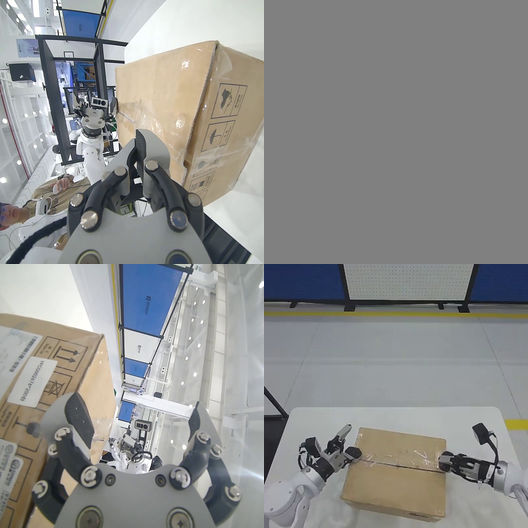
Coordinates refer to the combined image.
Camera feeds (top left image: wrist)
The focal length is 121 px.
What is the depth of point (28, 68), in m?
2.609
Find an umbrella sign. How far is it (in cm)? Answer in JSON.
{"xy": [215, 136], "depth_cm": 13.0}
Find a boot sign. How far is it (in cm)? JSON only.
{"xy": [230, 99], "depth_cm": 11.5}
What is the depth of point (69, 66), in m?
2.675
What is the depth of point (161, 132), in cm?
16.2
